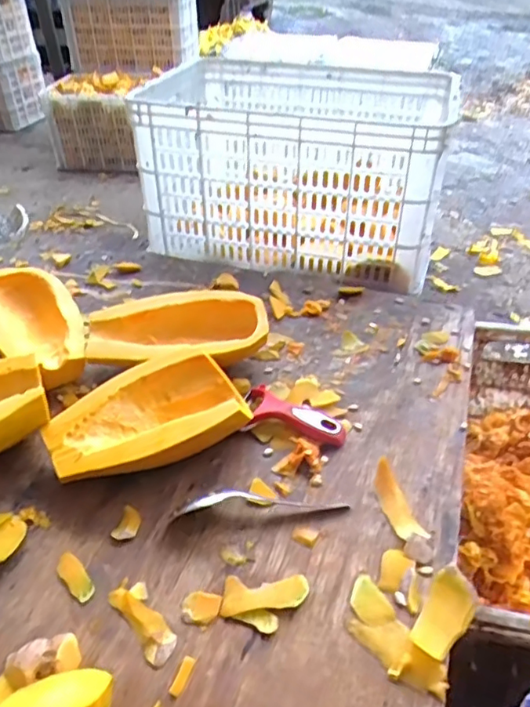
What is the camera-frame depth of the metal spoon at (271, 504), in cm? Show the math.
Opposite edges: (173, 514), (349, 504)
Real size across the view ≈ 16.4 cm
Size in the image = √((349 - 173)² + (514 - 504)²) = 176 px
Focal length ≈ 570 px
Depth = focal length · real size / size in the image = 570 · 16.4 / 176 = 53.1 cm
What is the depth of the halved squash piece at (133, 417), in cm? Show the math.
Opposite edges: (50, 457), (233, 384)
Real size across the view ≈ 20.4 cm
Size in the image = √((233 - 50)² + (457 - 384)²) = 197 px
Depth = focal length · real size / size in the image = 570 · 20.4 / 197 = 59.0 cm
